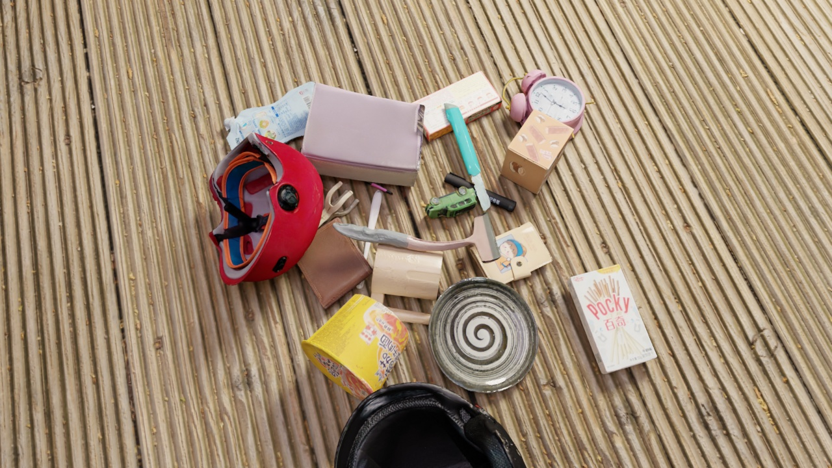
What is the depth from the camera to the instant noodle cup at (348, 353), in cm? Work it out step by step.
Opposite edges: (326, 376), (392, 311)
Actual span parallel to the image plane: about 13.7 cm
Apparent span = sqrt((392 - 326)^2 + (376 - 311)^2) = 93 px
Focal length: about 600 px
Depth = focal length * actual span / apparent span = 600 * 13.7 / 93 = 88.4 cm
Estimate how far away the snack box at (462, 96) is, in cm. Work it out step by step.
Opposite edges: (423, 130), (499, 95)
Actual span parallel to the image plane: about 15.5 cm
Apparent span = sqrt((499 - 423)^2 + (130 - 95)^2) = 84 px
Depth = focal length * actual span / apparent span = 600 * 15.5 / 84 = 110.7 cm
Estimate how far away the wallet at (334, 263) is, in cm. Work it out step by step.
Opposite edges: (318, 229), (358, 284)
Actual span parallel to the image plane: about 11.1 cm
Apparent span = sqrt((358 - 318)^2 + (284 - 229)^2) = 68 px
Depth = focal length * actual span / apparent span = 600 * 11.1 / 68 = 97.9 cm
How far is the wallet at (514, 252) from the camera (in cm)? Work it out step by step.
Opposite edges: (479, 268), (543, 239)
Actual span parallel to the image plane: about 11.6 cm
Apparent span = sqrt((543 - 479)^2 + (268 - 239)^2) = 70 px
Depth = focal length * actual span / apparent span = 600 * 11.6 / 70 = 99.4 cm
